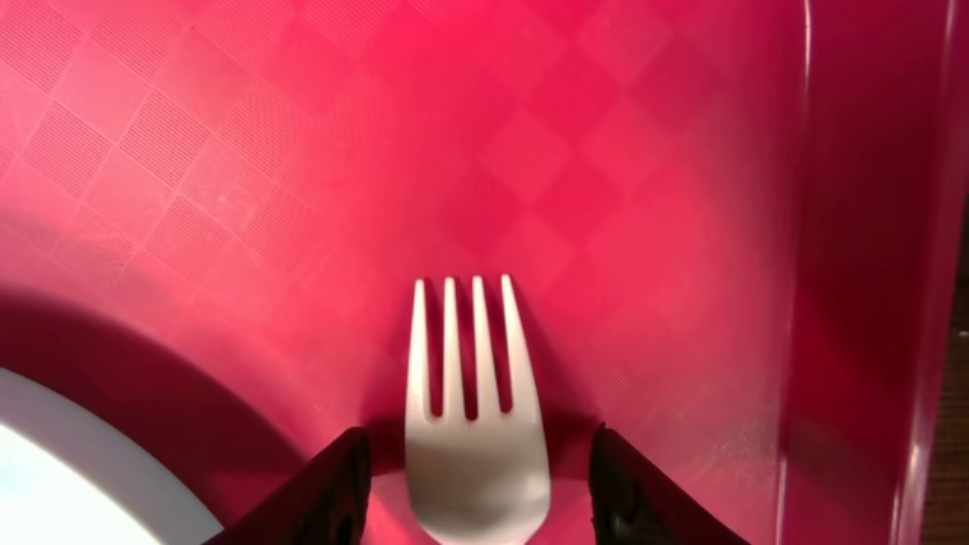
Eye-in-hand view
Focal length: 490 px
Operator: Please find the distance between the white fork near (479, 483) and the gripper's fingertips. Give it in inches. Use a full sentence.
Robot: The white fork near (479, 483) sits 0.3 inches from the gripper's fingertips.
